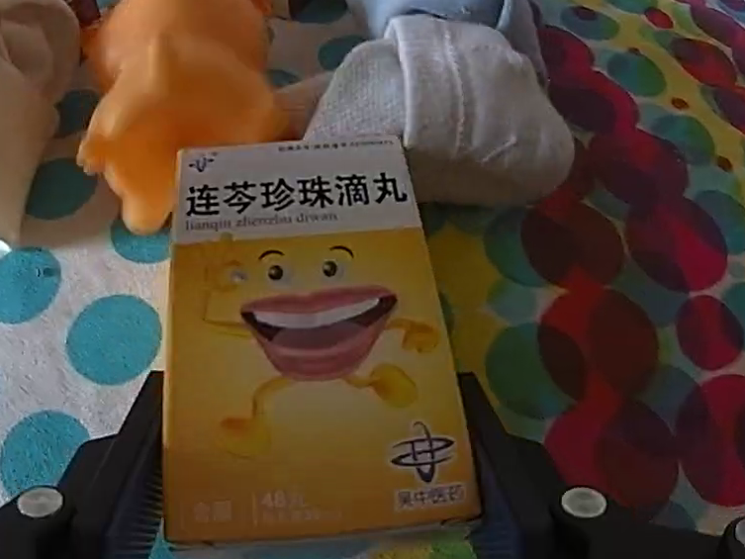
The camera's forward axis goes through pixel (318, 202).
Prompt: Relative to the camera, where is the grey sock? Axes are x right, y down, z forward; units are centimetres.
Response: (3.6, -2.7, 13.2)

